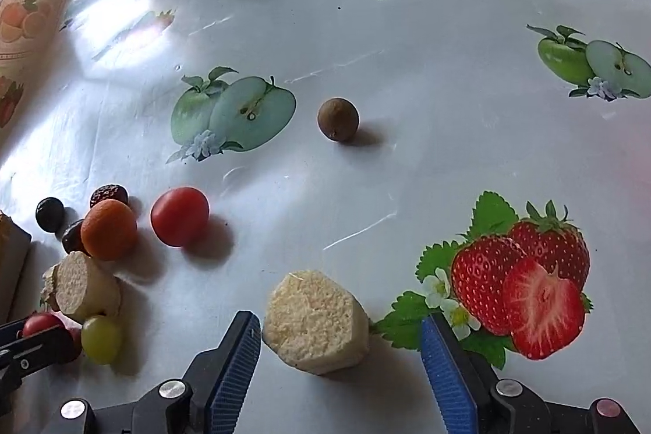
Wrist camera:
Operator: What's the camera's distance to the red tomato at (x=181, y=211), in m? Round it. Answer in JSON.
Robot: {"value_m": 0.17}
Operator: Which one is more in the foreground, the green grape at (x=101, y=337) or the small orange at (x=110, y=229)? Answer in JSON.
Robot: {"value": "green grape"}
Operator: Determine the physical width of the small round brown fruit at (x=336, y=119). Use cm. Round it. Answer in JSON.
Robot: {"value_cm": 2}
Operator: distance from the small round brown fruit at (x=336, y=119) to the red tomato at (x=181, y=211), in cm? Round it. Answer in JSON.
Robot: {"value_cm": 9}
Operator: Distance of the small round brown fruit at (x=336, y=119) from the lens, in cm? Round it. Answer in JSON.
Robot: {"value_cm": 18}
